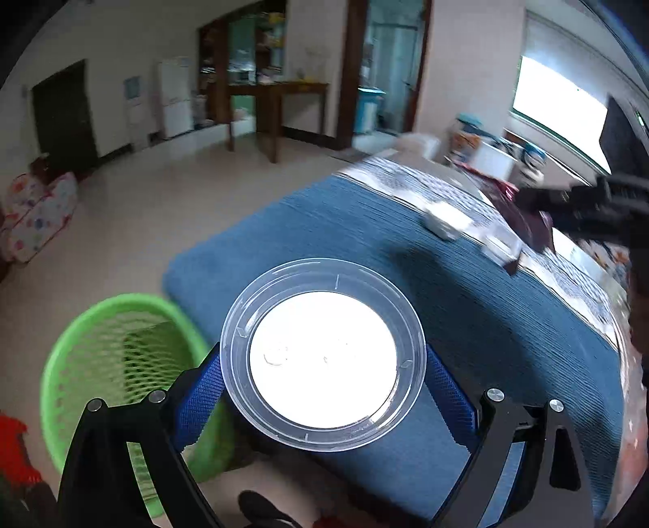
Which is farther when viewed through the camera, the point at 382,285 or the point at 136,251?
the point at 136,251

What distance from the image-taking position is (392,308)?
10.9 cm

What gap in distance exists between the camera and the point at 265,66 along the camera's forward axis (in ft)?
7.92

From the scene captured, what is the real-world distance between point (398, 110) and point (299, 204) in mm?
4295

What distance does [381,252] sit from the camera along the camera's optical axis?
0.965 feet

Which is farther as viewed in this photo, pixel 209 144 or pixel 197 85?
pixel 197 85

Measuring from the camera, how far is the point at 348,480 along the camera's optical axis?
0.14 meters

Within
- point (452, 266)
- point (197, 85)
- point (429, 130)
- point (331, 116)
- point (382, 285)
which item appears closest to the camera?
point (382, 285)

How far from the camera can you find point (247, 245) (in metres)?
0.28

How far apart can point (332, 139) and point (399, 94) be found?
6.765 ft

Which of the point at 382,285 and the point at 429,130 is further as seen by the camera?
the point at 429,130

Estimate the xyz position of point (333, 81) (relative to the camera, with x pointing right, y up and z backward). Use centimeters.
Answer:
(10.4, 202.0, -200.8)

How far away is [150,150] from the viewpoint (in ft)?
8.92

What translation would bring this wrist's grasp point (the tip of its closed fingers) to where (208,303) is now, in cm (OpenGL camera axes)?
(-11.1, 0.9, -9.3)

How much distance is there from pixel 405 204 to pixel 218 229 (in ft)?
4.32

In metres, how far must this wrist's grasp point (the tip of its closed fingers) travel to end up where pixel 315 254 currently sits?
0.16

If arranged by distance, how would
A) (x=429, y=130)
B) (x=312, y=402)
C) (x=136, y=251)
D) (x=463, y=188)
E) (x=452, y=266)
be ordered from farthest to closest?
(x=429, y=130), (x=136, y=251), (x=463, y=188), (x=452, y=266), (x=312, y=402)

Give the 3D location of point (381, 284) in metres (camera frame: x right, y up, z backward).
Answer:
(0.027, -0.004, -0.113)

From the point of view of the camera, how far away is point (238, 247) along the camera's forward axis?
0.28m

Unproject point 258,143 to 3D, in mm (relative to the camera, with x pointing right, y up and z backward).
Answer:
(-775, 1591, -2629)

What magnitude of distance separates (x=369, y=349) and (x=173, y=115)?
14.681 ft

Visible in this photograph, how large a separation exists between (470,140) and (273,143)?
168.9 cm

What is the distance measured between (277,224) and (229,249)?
0.07 m

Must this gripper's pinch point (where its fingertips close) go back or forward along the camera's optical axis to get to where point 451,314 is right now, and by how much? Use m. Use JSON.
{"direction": "forward", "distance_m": 0.105}

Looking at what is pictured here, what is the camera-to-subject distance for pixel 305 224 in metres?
0.32

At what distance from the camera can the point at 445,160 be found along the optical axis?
156.4 centimetres

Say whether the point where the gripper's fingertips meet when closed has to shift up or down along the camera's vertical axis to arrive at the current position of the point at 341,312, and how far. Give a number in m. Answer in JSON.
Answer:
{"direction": "up", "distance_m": 0.019}
